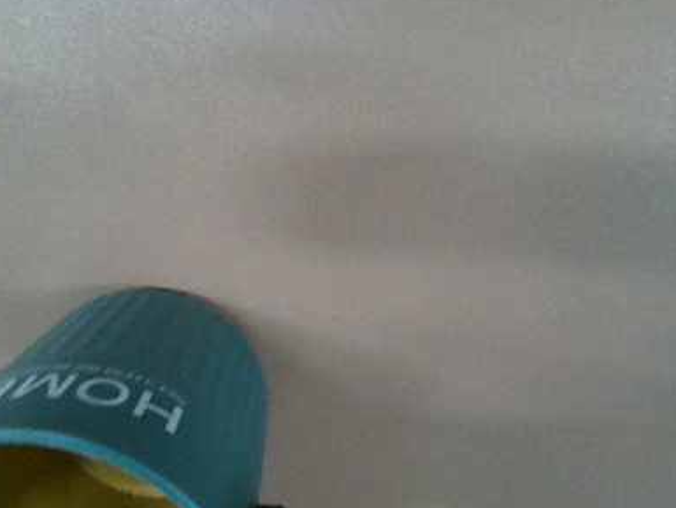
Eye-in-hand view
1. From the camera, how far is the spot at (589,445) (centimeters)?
22.2 centimeters.
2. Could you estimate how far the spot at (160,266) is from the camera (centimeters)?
20.8 centimeters.
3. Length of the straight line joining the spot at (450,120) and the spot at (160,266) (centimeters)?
9.7 centimeters.
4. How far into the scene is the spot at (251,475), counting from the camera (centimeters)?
16.2 centimeters.
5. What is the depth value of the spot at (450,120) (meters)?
0.199 meters.
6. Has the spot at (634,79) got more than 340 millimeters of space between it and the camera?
No.
